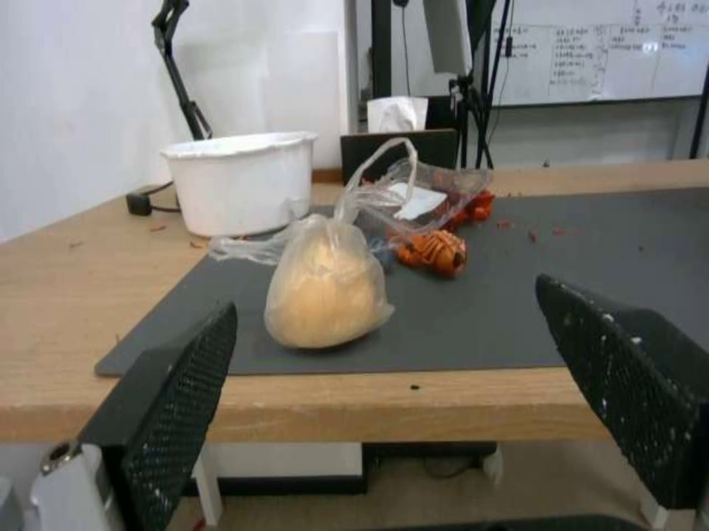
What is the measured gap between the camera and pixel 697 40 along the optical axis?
225.5cm

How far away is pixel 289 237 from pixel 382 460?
3.727ft

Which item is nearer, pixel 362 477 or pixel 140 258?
pixel 140 258

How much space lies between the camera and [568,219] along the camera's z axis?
0.49 meters

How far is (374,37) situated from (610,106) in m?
2.52

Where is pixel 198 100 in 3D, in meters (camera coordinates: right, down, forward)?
(-0.348, -0.290, 0.815)

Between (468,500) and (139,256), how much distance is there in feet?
3.52

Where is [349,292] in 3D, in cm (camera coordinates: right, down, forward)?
(-0.1, 1.1, 24.9)

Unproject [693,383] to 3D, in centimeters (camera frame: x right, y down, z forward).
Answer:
(6.4, 1.6, 6.7)

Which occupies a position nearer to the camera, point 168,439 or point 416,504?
point 168,439

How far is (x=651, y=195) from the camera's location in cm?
56.8

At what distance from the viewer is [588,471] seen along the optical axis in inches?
46.68

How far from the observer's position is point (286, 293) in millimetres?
247

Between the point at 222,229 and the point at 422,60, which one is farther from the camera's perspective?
the point at 422,60

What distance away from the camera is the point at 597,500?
3.610 ft

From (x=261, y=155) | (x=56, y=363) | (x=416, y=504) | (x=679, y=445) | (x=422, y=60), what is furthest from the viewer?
(x=422, y=60)

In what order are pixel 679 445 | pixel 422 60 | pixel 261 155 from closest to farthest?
pixel 679 445, pixel 261 155, pixel 422 60

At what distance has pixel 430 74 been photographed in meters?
2.48

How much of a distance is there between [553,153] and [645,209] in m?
2.51

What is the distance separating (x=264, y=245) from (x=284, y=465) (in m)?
1.05

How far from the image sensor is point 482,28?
1.25 metres

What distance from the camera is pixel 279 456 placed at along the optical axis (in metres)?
1.18

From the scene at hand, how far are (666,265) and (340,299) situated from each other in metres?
0.34
